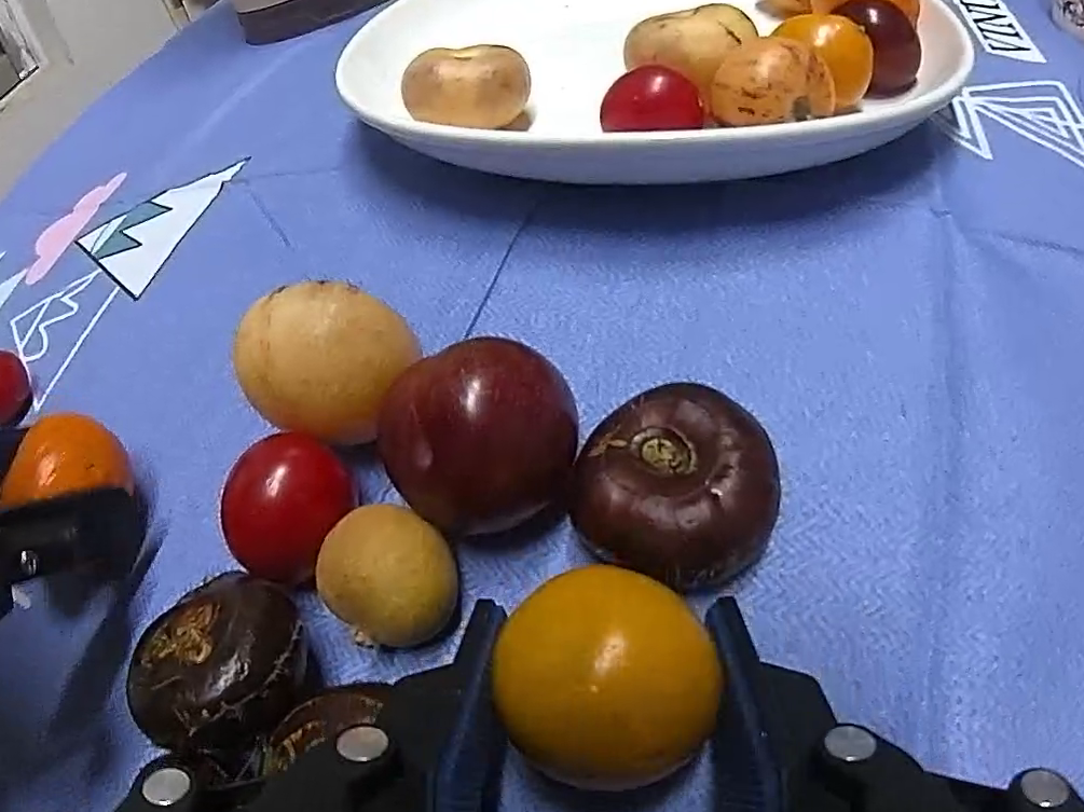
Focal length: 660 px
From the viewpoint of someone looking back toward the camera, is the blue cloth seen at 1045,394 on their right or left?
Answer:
left
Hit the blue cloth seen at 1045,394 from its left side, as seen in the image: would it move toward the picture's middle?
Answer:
no
